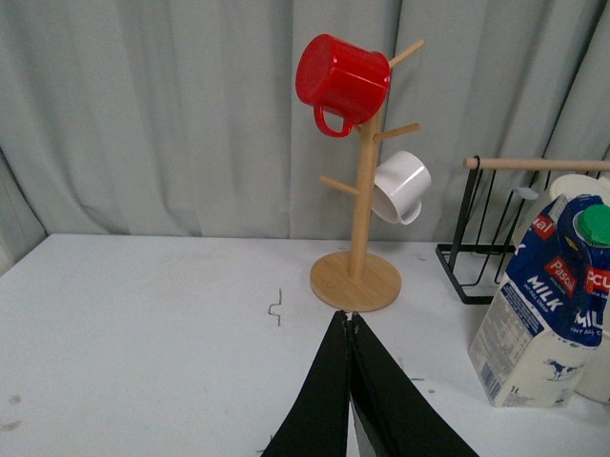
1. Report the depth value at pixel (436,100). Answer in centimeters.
47.6 cm
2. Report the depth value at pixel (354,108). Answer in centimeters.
37.0 cm
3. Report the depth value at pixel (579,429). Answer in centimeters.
35.3 cm
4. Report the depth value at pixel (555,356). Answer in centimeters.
30.6 cm
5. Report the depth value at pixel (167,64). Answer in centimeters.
46.8 cm
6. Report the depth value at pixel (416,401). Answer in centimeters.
6.8 cm
